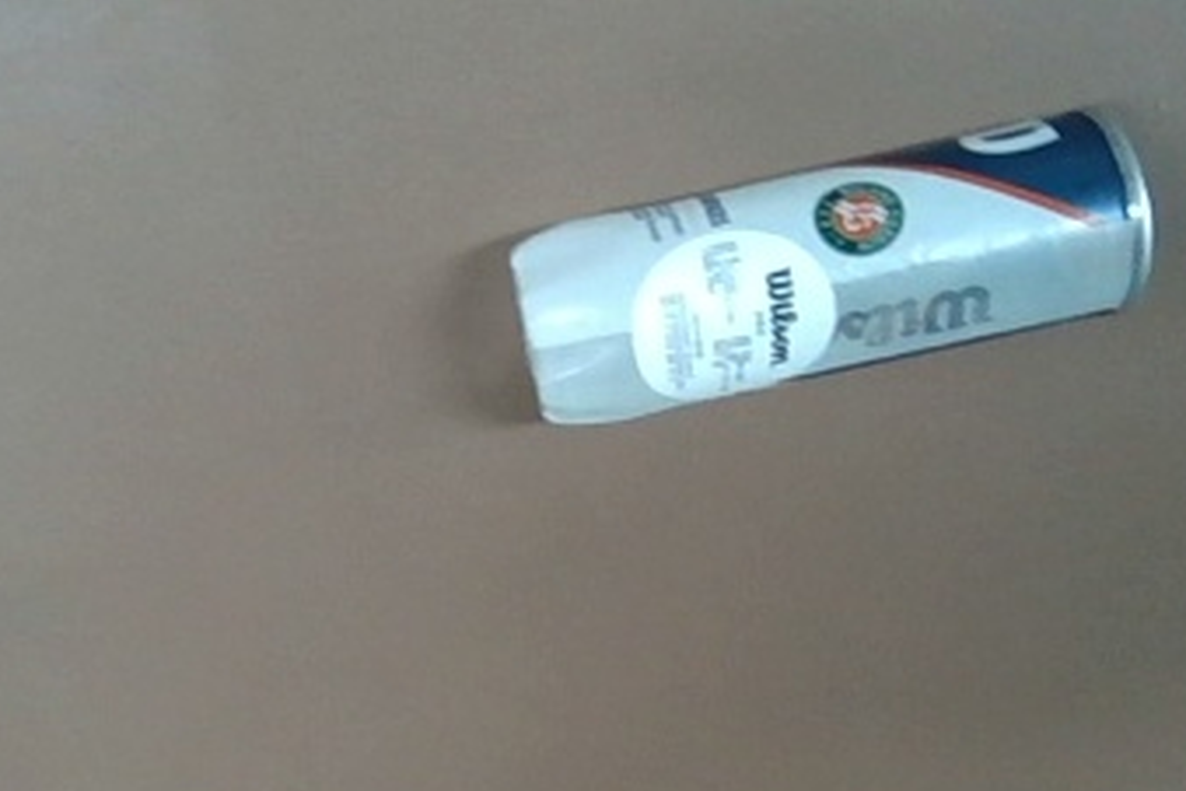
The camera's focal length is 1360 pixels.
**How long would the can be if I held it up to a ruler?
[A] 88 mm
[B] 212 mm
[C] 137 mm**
B

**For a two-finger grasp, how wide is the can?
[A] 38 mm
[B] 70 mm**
B

